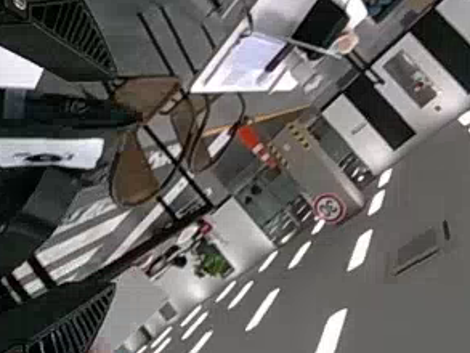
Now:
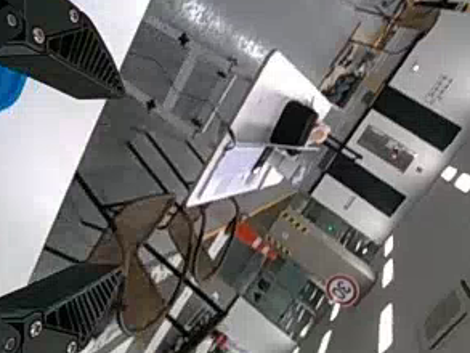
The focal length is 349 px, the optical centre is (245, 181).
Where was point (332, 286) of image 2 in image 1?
[321, 203]
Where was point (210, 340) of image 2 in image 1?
[196, 228]
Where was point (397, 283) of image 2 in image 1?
[382, 213]
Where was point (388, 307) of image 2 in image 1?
[368, 232]
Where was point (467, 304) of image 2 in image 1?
[442, 242]
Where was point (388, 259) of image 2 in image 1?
[381, 190]
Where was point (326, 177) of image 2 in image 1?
[341, 97]
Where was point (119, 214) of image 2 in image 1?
[120, 88]
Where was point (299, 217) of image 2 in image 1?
[304, 132]
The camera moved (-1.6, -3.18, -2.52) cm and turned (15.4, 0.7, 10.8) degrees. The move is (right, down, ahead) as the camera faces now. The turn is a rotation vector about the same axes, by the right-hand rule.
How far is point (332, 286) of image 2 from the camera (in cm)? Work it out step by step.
Match in image 1: (321, 203)
Lens distortion: small
Corrected for the turn = (321, 203) rotated by (-15.4, -0.7, -10.8) degrees = (332, 285)
Disparity in y = 285 - 286 = -1 px, too small to triangulate
Estimated depth ~ 478.7 cm
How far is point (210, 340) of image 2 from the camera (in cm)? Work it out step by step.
Match in image 1: (196, 228)
Lens distortion: small
Corrected for the turn = (196, 228) rotated by (-15.4, -0.7, -10.8) degrees = (207, 339)
Disparity in x = 207 - 210 = -3 px, too small to triangulate
Estimated depth ~ 201.5 cm
